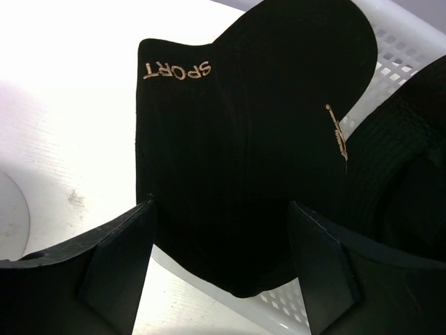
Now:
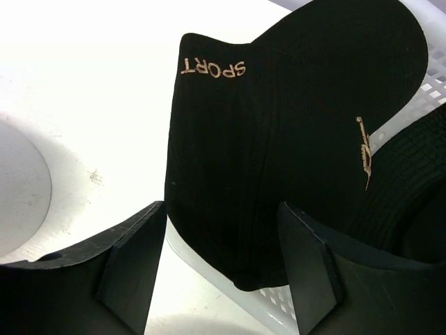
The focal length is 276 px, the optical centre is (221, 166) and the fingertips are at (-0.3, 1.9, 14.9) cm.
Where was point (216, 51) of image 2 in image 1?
[177, 53]
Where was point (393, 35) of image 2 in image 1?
[344, 26]
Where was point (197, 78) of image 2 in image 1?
[161, 82]
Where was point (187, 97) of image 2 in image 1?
[152, 102]
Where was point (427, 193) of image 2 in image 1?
[400, 173]
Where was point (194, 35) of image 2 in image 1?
[153, 41]
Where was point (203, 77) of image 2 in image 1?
[168, 80]
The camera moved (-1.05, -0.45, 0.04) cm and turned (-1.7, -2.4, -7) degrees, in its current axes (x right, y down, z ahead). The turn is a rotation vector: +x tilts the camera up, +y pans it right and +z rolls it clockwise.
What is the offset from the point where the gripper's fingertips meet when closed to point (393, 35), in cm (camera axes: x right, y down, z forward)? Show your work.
Same point in image 1: (344, 26)
Lens distortion: small
Without the rotation = (344, 26) rotated by (1.7, 2.4, 7) degrees = (378, 30)
Parallax in x = 378 - 393 = -15 px
Pixels from centre = 378 - 221 = 157 px
Depth = (focal length * move right - pixels from centre * move ahead) / parallax = (276 * (-1.05) - 157 * 0.04) / (-15) = (-289.8 - 6.28) / (-15) = -296.08 / (-15) = 19.7 cm
Right of the camera ≈ 12.5 cm
Down from the camera ≈ -9.5 cm
Offset = (right, down, depth) - fingertips = (12.5, -9.5, 19.7) - (-0.3, 1.9, 14.9) = (12.8, -11.4, 4.8) cm
Between the fingers? no
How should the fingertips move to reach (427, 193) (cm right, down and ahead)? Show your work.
Same point in image 1: (400, 173)
Lens distortion: small, but there's too little parallax to triangulate reliably
Depth ≈ 22.6 cm
Right of the camera ≈ 17.2 cm
Down from the camera ≈ 2.3 cm
Offset = (right, down, depth) - fingertips = (17.2, 2.3, 22.6) - (-0.3, 1.9, 14.9) = (17.5, 0.4, 7.7) cm
Between the fingers? no
